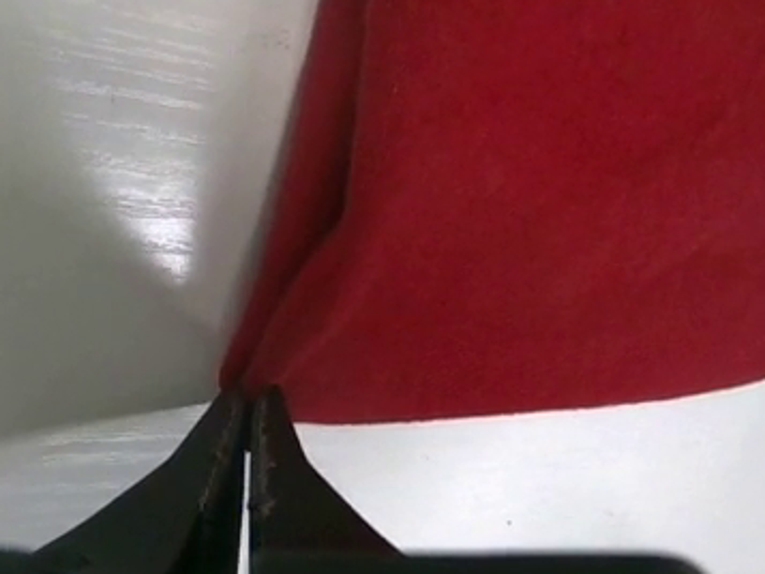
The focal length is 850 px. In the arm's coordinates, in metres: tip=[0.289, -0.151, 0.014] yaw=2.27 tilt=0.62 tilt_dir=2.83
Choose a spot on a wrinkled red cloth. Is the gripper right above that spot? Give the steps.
Wrinkled red cloth: at (628, 142)
Going straight down, the gripper lands at: (234, 383)
Offset right in the image: about 0.077 m
Offset up in the image: about 0.036 m
Image right, in the arm's axes = (cos(yaw), sin(yaw)) = (cos(2.27), sin(2.27)) = (-0.644, 0.765)
Image up, in the arm's axes = (-sin(yaw), cos(yaw)) = (-0.765, -0.644)
Move = offset right * image right + offset up * image up = 0.077 * (-0.644, 0.765) + 0.036 * (-0.765, -0.644) = (-0.077, 0.036) m
Goal = tip + move = (0.289, -0.151) + (-0.077, 0.036) = (0.212, -0.115) m
Distance to move = sqrt((-0.077)^2 + 0.036^2) = 0.085 m
Lined up (within 0.02 m)? 0.085 >= 0.02, so no
